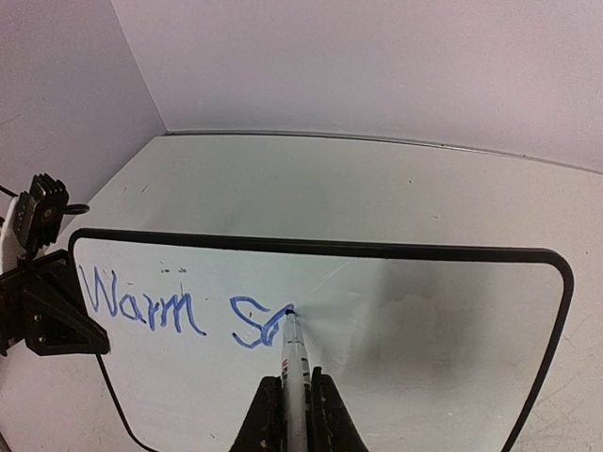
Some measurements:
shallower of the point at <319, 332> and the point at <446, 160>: The point at <319, 332>.
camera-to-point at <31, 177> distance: 0.51 m.
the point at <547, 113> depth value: 0.39 m.
